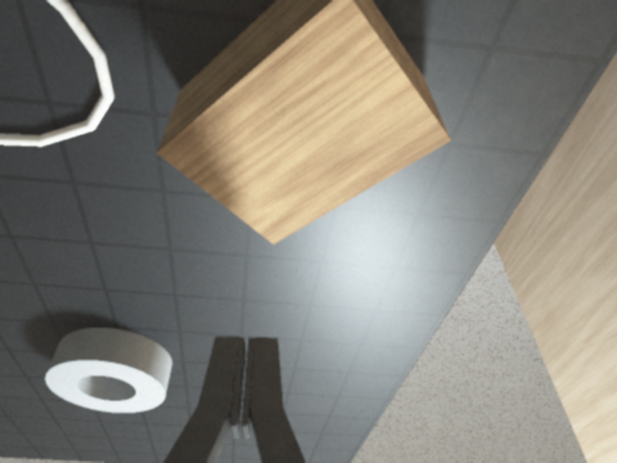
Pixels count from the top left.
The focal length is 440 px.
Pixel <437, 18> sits 124 mm from the camera.
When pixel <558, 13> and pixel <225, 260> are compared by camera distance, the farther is pixel <225, 260>.
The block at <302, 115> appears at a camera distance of 107 mm.
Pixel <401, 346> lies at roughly 249 mm from the camera.
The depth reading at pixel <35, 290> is 207 mm.
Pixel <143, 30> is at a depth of 123 mm.
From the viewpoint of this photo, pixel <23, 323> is 227 mm away.
